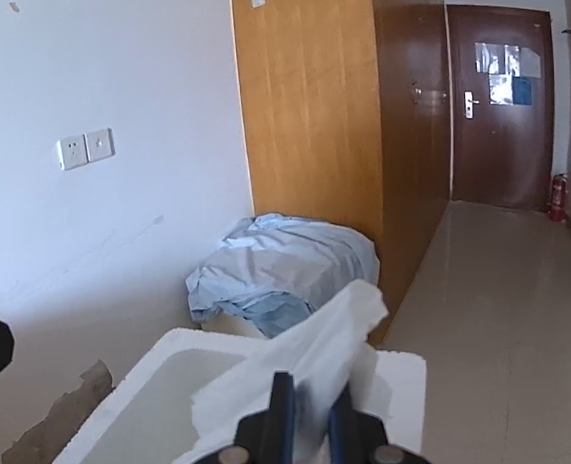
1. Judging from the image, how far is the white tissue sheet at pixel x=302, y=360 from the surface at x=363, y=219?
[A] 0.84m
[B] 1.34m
[B]
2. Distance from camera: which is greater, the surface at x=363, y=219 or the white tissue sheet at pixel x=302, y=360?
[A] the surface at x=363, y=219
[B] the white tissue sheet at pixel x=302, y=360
[A]
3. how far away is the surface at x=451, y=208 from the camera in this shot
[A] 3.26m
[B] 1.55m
[A]
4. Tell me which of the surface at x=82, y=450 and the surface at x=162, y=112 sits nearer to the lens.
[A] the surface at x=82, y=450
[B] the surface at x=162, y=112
[A]
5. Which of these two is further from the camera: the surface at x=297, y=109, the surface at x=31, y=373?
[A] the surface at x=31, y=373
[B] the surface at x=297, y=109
[B]
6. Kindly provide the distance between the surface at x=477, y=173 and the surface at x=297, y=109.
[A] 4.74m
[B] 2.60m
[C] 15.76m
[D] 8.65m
[B]
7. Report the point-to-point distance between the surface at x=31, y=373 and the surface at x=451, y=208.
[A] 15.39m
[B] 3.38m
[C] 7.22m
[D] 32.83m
[B]
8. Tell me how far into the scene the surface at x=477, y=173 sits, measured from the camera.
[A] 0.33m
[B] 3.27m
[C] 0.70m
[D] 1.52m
[B]
